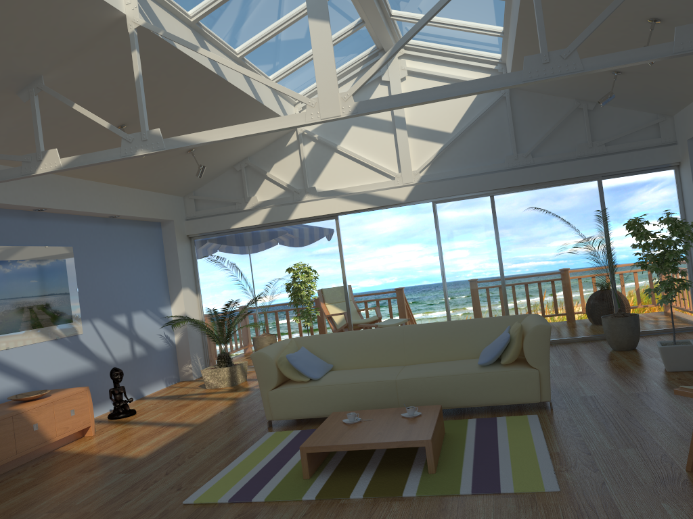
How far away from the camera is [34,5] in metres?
3.79

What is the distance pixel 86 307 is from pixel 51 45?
10.4 ft

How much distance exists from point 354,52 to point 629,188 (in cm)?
379

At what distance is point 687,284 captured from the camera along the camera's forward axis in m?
5.17

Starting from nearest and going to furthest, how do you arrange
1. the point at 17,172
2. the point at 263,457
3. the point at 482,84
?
the point at 482,84 < the point at 263,457 < the point at 17,172

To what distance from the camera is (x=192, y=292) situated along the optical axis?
8.45 m

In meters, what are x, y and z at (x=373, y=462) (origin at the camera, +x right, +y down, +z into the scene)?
(0.17, 1.28, 3.78)

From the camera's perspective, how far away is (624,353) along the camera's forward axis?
6.26 meters

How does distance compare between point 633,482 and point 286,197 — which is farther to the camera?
point 286,197

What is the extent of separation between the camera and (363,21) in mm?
6916

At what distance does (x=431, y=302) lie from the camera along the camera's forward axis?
14337mm

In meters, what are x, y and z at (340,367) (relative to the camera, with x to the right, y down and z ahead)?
(-0.05, 0.99, 5.48)

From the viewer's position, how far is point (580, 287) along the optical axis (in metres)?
7.36

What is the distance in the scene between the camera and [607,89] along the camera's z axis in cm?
668

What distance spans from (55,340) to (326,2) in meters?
4.26

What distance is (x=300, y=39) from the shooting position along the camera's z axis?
6606 mm

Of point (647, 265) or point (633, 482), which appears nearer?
point (633, 482)

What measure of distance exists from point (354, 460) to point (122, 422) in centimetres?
317

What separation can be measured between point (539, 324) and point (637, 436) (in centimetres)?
108

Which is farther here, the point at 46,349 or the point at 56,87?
the point at 46,349

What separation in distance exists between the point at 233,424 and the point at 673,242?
162 inches

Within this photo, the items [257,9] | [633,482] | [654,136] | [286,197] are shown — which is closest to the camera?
[633,482]

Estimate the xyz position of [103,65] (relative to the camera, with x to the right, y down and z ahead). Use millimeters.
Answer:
(-1911, -1528, 4728)
